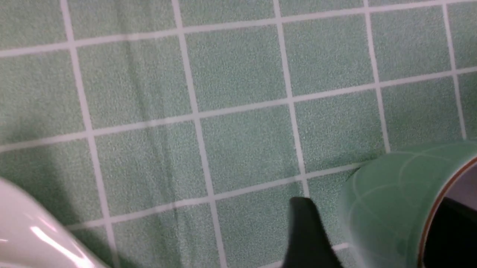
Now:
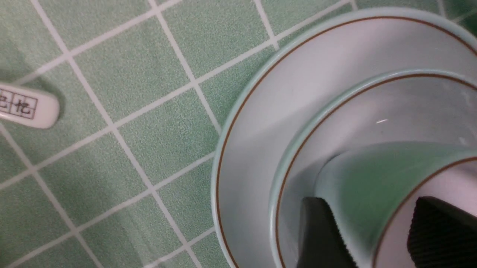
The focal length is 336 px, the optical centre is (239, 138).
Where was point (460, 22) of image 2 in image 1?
out of view
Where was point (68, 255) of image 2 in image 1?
out of view
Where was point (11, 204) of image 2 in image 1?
out of view
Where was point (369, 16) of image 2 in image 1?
out of view
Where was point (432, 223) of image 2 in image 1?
on the gripper
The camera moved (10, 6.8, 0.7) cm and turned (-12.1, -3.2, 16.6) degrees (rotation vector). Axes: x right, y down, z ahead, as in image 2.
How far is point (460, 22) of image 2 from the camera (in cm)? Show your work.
Match in image 1: out of view, so can't triangulate
Depth by eye ≈ 19.3 cm
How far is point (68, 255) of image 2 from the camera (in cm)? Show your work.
Match in image 1: out of view, so can't triangulate
Depth by eye ≈ 18.0 cm
